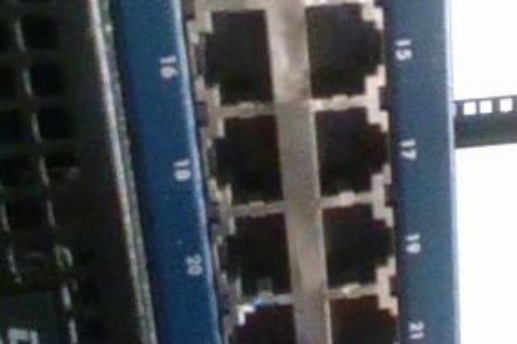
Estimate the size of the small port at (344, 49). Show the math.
Real size ≈ 1.2 cm
Edge pixels: (342, 6), (348, 93)
Apparent size = √((348 − 342)² + (93 − 6)²) = 87 px
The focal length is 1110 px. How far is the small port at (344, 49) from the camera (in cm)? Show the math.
Depth = focal length × real size / apparent size = 1110 × 1.2 / 87 = 15.3 cm
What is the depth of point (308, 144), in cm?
15.4
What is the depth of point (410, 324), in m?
0.167
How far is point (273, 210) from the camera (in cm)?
15.7
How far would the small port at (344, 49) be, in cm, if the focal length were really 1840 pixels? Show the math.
Depth = focal length × real size / apparent size = 1840 × 1.2 / 87 = 25.4 cm
